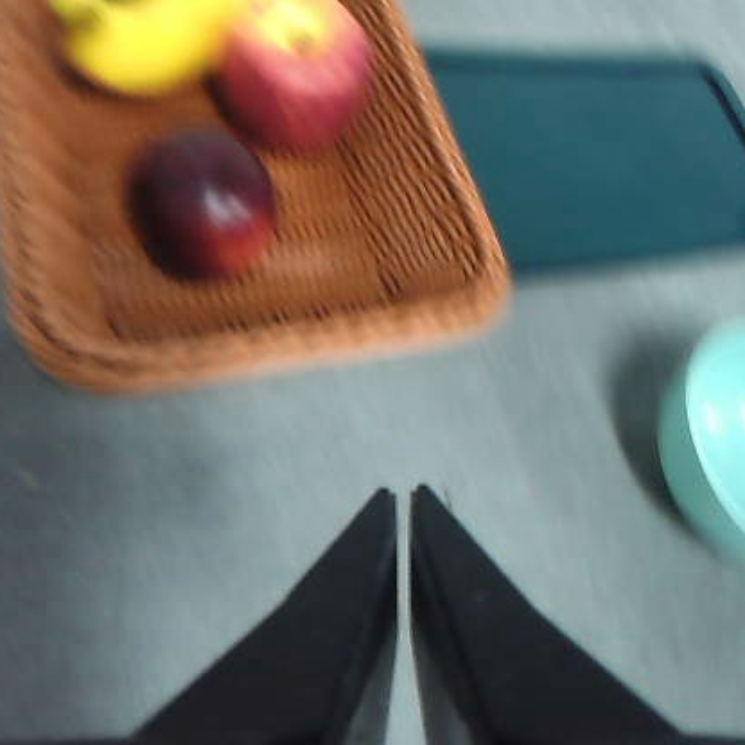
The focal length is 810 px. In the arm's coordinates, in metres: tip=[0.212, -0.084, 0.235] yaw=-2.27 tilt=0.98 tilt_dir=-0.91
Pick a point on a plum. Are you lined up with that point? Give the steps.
Plum: at (203, 205)
Where the gripper would land if it went straight down: (229, 719)
Offset right in the picture: about -0.039 m
Offset up in the picture: about 0.168 m
Picture right, in the arm's axes = (cos(yaw), sin(yaw)) = (cos(-2.27), sin(-2.27)) = (-0.644, -0.765)
Picture up, in the arm's axes = (-sin(yaw), cos(yaw)) = (0.765, -0.644)
Move = offset right * picture right + offset up * picture up = -0.039 * (-0.644, -0.765) + 0.168 * (0.765, -0.644) = (0.154, -0.078) m
Goal = tip + move = (0.212, -0.084) + (0.154, -0.078) = (0.366, -0.162) m
Length of the move = sqrt(0.154^2 + (-0.078)^2) = 0.173 m
Lined up (within 0.02 m)? 0.173 >= 0.02, so no
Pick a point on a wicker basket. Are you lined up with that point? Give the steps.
Wicker basket: at (410, 268)
Where the gripper would land if it went straight down: (229, 719)
Offset right in the picture: about 0.058 m
Offset up in the picture: about 0.189 m
Picture right, in the arm's axes = (cos(yaw), sin(yaw)) = (cos(-2.27), sin(-2.27)) = (-0.644, -0.765)
Picture up, in the arm's axes = (-sin(yaw), cos(yaw)) = (0.765, -0.644)
Move = offset right * picture right + offset up * picture up = 0.058 * (-0.644, -0.765) + 0.189 * (0.765, -0.644) = (0.107, -0.166) m
Goal = tip + move = (0.212, -0.084) + (0.107, -0.166) = (0.319, -0.250) m
Length of the move = sqrt(0.107^2 + (-0.166)^2) = 0.197 m
Lined up (within 0.02 m)? 0.197 >= 0.02, so no
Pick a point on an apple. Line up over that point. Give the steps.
Apple: at (293, 63)
Where the gripper would land if it went straight down: (229, 719)
Offset right in the picture: about -0.012 m, after correcting for the viewing angle (in raw pixels, the point is right of the landing spot)
Offset up in the picture: about 0.246 m
Picture right, in the arm's axes = (cos(yaw), sin(yaw)) = (cos(-2.27), sin(-2.27)) = (-0.644, -0.765)
Picture up, in the arm's axes = (-sin(yaw), cos(yaw)) = (0.765, -0.644)
Move = offset right * picture right + offset up * picture up = -0.012 * (-0.644, -0.765) + 0.246 * (0.765, -0.644) = (0.196, -0.149) m
Goal = tip + move = (0.212, -0.084) + (0.196, -0.149) = (0.408, -0.233) m
Length of the move = sqrt(0.196^2 + (-0.149)^2) = 0.246 m
Lined up already (within 0.02 m)? 0.246 >= 0.02, so no
